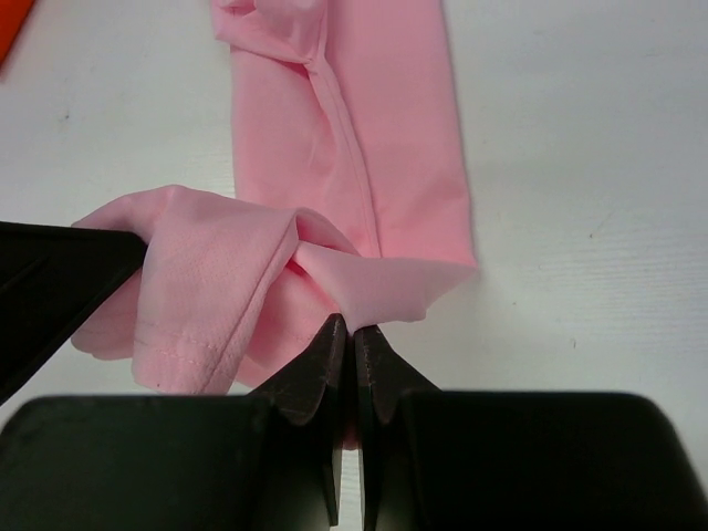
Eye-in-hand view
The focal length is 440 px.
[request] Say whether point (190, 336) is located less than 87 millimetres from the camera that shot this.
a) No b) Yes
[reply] a
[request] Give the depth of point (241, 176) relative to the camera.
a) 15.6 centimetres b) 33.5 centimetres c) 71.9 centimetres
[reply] b
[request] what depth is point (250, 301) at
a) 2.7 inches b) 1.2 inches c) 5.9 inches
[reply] c
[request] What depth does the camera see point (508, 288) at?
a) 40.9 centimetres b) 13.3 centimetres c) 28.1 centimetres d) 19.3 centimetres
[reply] c
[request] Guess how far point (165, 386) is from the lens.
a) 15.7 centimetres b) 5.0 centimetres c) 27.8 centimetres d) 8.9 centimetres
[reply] a
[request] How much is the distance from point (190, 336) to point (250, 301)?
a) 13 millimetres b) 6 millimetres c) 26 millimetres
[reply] c
